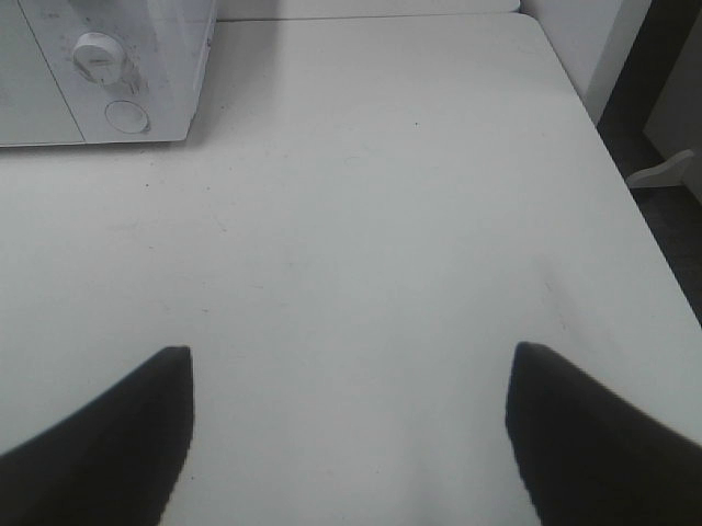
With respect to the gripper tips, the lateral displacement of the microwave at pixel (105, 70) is 18.7 cm left.
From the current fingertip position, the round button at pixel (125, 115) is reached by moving 19.2 cm left, 0.1 cm up and 40.2 cm forward.
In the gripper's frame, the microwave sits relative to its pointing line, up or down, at 4.2 cm up.
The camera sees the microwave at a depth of 43.9 cm.
